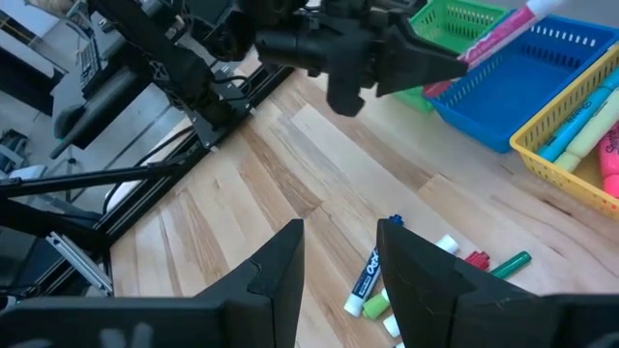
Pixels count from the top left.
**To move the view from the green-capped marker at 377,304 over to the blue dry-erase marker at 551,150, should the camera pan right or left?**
right

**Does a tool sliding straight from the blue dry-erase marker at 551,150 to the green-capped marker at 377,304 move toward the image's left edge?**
yes

